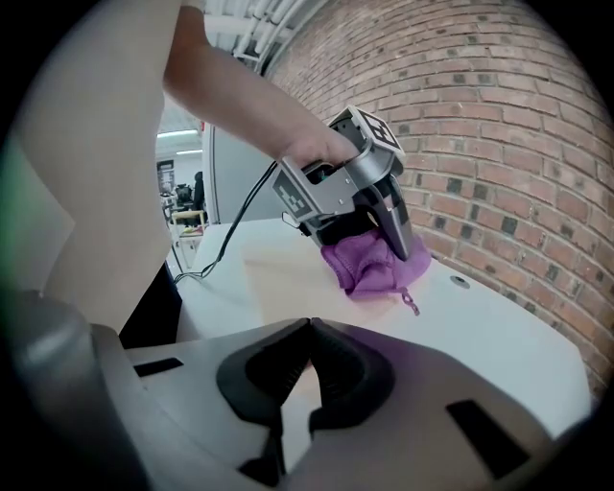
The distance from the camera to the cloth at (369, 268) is 16 centimeters.
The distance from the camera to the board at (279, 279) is 29 centimeters.
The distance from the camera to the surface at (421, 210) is 41 centimeters.
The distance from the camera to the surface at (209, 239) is 47 centimeters.
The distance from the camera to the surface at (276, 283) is 28 centimeters.
